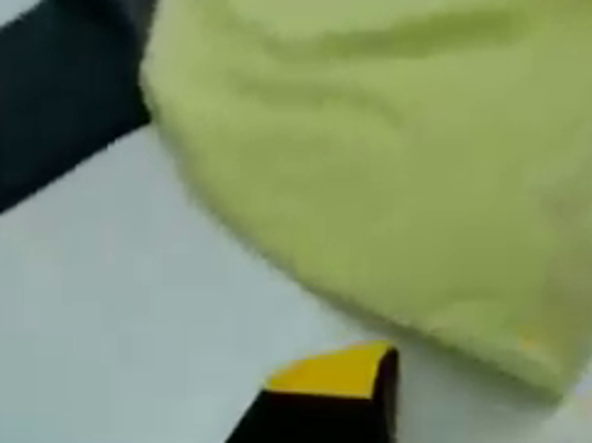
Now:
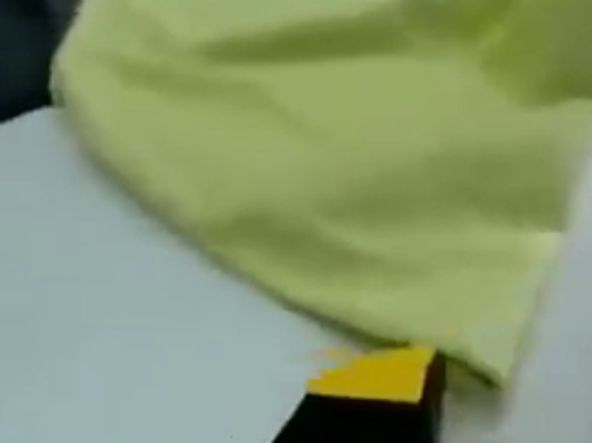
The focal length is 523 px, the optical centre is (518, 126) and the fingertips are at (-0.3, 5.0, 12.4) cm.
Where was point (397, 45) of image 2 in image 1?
[500, 7]
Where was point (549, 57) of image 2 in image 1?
out of view
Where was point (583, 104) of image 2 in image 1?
out of view
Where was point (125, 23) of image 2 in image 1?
[208, 16]
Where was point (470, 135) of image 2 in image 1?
out of view
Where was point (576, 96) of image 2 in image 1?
out of view
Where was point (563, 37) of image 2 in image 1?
out of view
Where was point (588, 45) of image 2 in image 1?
out of view
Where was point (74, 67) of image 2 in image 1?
[161, 74]
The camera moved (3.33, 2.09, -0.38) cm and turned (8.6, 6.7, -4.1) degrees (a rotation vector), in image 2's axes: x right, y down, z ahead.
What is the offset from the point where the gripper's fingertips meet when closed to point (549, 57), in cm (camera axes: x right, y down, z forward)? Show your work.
Same point in image 1: out of view, so can't triangulate
Depth by eye ≈ 27.4 cm
Right of the camera = (x - centre x) * depth / focal length = (549 - 518) * 27.4 / 523 = 1.6 cm
Down from the camera = (y - centre y) * depth / focal length = (57 - 126) * 27.4 / 523 = -3.6 cm
From the fingertips = (right, down, depth) - fingertips = (1.6, -3.6, 27.4) - (-0.3, 5.0, 12.4) = (1.9, -8.6, 15.0) cm
Would closing now pinch that exact spot? no
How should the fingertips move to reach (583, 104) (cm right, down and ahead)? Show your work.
Same point in image 1: out of view, so can't triangulate
Depth by eye ≈ 28.4 cm
Right of the camera = (x - centre x) * depth / focal length = (583 - 518) * 28.4 / 523 = 3.5 cm
Down from the camera = (y - centre y) * depth / focal length = (104 - 126) * 28.4 / 523 = -1.2 cm
From the fingertips = (right, down, depth) - fingertips = (3.5, -1.2, 28.4) - (-0.3, 5.0, 12.4) = (3.8, -6.2, 16.0) cm
Would closing now pinch that exact spot? no
